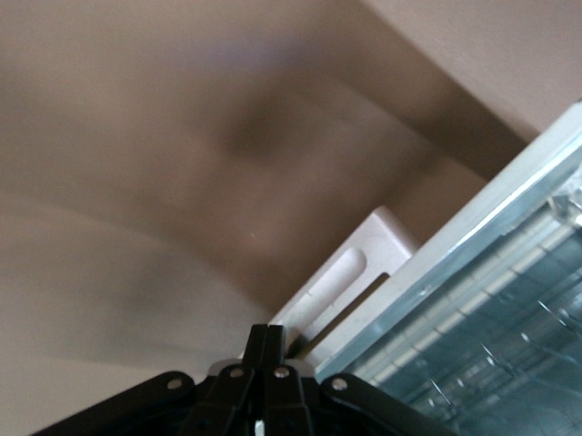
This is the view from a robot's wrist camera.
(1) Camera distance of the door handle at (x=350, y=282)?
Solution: 17.0 cm
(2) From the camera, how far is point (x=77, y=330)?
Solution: 25.0 cm
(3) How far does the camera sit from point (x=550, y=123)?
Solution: 23.4 cm
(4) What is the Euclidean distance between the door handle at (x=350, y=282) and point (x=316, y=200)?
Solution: 7.3 cm
